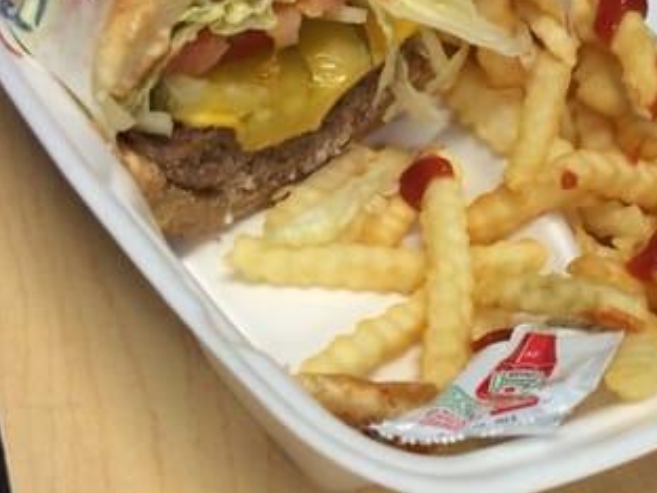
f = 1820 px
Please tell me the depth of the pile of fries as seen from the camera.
The pile of fries sits about 60.8 cm away.
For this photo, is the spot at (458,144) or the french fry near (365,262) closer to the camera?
That would be the french fry near (365,262).
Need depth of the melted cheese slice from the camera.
Around 61.9 cm.
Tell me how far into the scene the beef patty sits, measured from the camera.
61.6 cm, roughly.
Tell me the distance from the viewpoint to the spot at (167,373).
Roughly 57.7 cm from the viewpoint.
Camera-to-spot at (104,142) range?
57.4 cm, roughly.
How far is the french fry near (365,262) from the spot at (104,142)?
I'd say 9.2 cm.
